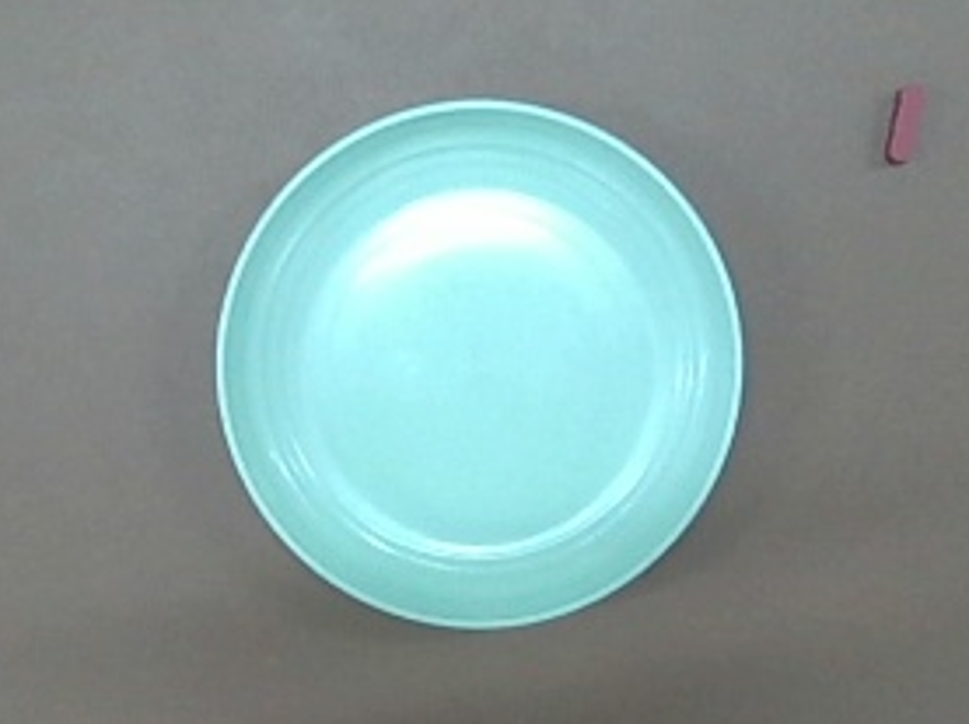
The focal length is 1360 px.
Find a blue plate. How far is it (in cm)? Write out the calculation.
Location: (477, 341)
Edges: (479, 103), (479, 627)
Apparent size = 627 − 103 = 524 px
Actual size ≈ 19.7 cm
Depth = focal length × actual size ÷ apparent size = 1360 × 19.7 ÷ 524 = 51.1 cm
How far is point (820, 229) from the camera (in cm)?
52.4
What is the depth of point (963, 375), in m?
0.534
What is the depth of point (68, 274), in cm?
52.7
